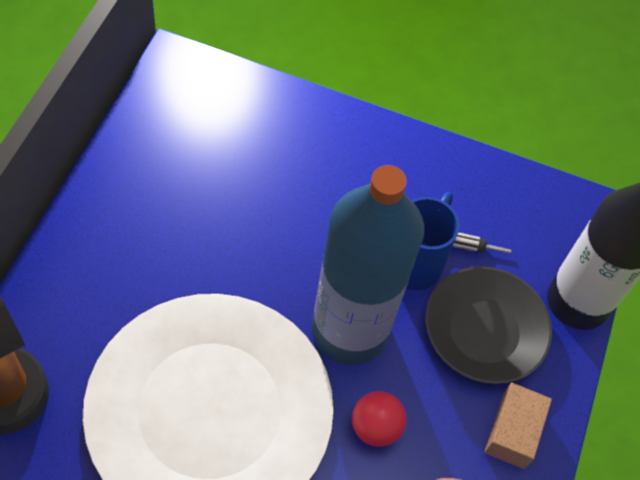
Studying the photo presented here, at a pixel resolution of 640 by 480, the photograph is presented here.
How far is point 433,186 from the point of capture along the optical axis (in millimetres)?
1211

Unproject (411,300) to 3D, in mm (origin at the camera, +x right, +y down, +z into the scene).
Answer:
(106, 70, 1131)

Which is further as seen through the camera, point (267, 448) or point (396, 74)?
point (396, 74)

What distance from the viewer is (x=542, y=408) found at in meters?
1.037

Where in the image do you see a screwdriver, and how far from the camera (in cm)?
(475,244), 115.6 cm

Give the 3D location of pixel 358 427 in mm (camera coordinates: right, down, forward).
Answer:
(40, 194, 1011)

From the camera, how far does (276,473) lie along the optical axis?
3.308ft

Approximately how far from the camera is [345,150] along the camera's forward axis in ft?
4.024

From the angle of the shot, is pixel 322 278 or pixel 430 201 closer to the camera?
pixel 322 278

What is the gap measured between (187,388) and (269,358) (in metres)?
0.094

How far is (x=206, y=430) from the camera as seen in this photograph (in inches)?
40.62

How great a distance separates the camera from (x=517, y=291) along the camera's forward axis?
1.129m

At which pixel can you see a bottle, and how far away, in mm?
[366,268], 887 mm

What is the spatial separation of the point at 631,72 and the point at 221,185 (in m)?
1.616

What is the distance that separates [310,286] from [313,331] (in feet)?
0.207

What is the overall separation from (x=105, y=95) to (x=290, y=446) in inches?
20.06

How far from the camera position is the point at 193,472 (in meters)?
1.009

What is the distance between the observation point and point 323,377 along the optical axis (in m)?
1.059

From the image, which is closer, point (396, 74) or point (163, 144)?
point (163, 144)
